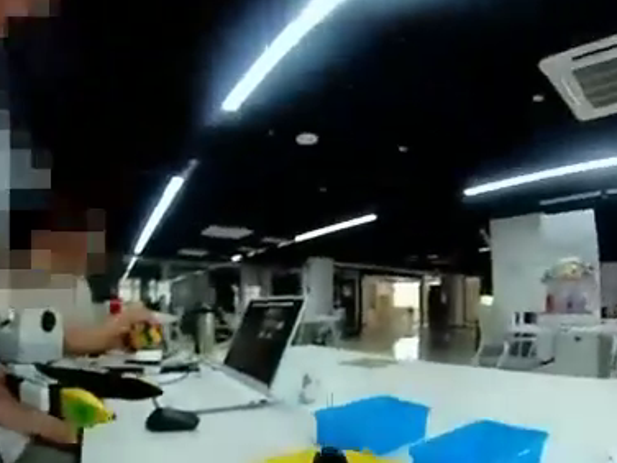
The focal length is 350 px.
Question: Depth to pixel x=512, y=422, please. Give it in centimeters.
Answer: around 48.5cm

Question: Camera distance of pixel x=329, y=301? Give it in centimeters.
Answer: around 480.2cm

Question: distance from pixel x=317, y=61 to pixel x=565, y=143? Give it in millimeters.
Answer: around 2460mm

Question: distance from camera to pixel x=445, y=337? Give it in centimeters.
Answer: around 435.7cm

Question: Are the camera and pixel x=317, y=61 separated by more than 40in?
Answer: yes

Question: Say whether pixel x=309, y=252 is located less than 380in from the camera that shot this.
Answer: yes

